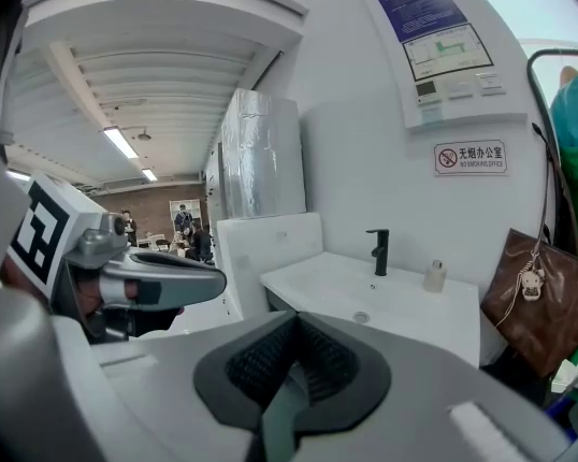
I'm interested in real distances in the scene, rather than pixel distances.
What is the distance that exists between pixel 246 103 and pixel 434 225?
97.4cm

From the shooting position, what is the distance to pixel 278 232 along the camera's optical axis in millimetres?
753

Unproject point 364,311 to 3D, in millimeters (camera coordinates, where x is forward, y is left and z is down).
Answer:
(382, -203, 216)

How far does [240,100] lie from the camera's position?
2.159 ft

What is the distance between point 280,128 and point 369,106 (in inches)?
17.70

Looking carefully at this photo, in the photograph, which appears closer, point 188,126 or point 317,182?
point 317,182

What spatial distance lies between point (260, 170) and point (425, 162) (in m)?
0.696

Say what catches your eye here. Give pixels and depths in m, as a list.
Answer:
- bottle (436, 275): 0.372 m

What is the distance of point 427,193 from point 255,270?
2.453 feet

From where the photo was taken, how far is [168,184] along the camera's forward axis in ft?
13.138

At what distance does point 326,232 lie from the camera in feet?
2.902

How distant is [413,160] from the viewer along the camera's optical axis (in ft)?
1.567

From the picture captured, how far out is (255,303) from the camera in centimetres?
69.3

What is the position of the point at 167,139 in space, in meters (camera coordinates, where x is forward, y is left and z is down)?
(2.549, 2.423, -1.815)

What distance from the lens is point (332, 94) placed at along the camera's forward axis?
70.4 centimetres

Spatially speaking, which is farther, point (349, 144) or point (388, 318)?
point (349, 144)

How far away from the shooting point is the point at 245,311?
0.674m

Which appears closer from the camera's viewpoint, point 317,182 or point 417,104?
point 417,104
